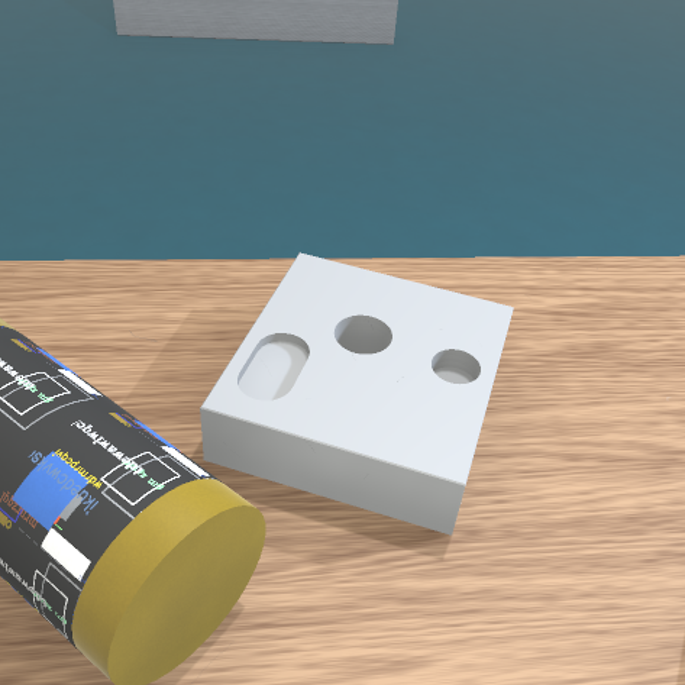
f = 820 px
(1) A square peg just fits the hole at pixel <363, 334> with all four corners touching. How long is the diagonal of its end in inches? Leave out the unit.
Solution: 1
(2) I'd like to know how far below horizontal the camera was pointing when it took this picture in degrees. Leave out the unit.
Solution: 42
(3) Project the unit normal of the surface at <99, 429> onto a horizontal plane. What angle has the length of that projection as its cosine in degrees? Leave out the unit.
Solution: 72
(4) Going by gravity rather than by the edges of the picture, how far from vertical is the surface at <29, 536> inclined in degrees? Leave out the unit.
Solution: 39
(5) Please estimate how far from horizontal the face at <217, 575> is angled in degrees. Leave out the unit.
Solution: 90
